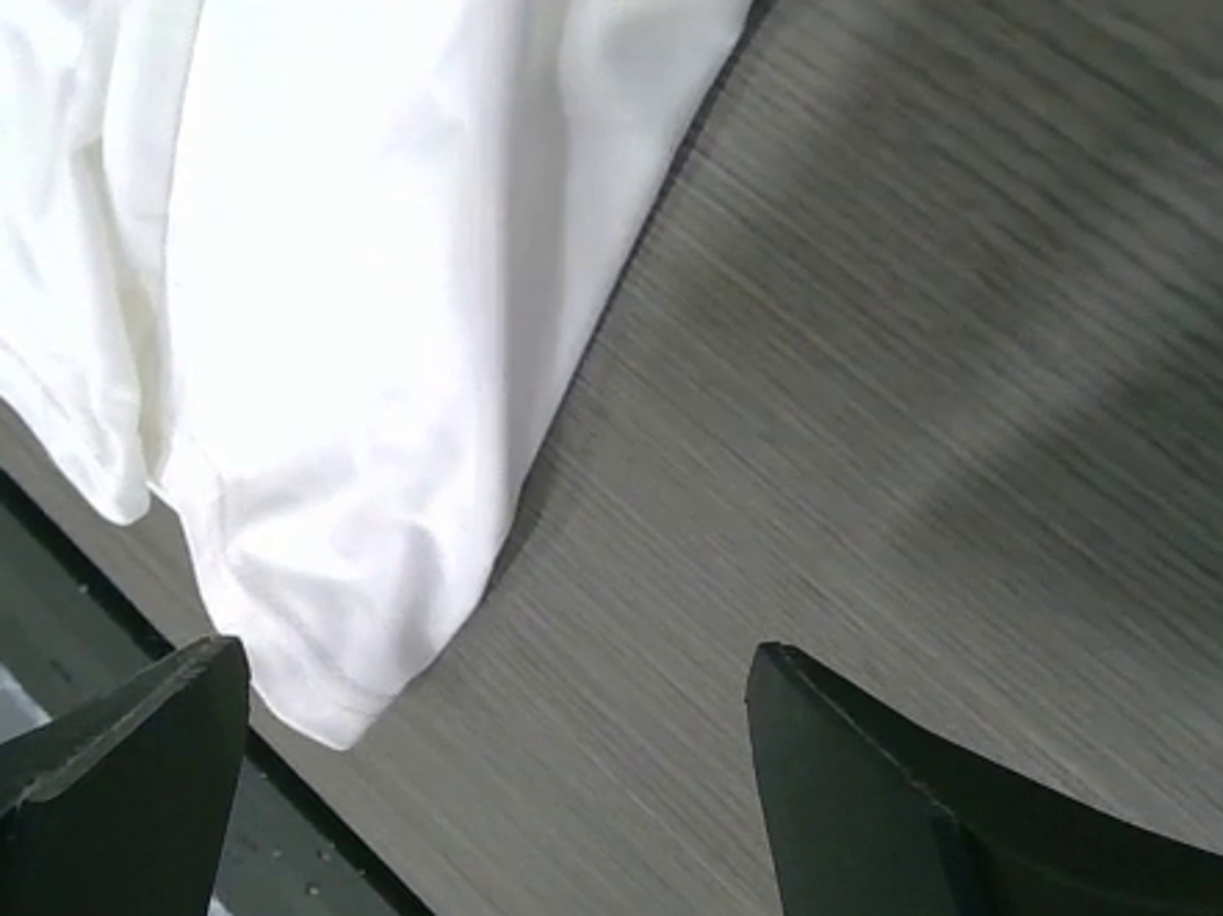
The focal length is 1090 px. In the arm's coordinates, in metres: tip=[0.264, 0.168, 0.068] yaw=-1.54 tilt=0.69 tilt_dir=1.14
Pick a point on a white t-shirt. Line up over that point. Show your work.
White t-shirt: at (261, 172)
Going straight down, the gripper lands at: (694, 493)
Gap right in the picture ≈ -0.088 m
Gap up in the picture ≈ 0.043 m
Picture right, in the arm's axes = (cos(yaw), sin(yaw)) = (cos(-1.54), sin(-1.54)) = (0.031, -1.000)
Picture up, in the arm's axes = (-sin(yaw), cos(yaw)) = (1.000, 0.031)
Move = gap right × picture right + gap up × picture up = -0.088 × (0.031, -1.000) + 0.043 × (1.000, 0.031) = (0.040, 0.089) m
Goal = tip + move = (0.264, 0.168) + (0.040, 0.089) = (0.304, 0.257) m
Distance to move = √(0.040² + 0.089²) = 0.098 m
Lined up before the move (within 0.02 m)? 0.098 ≥ 0.02, so no
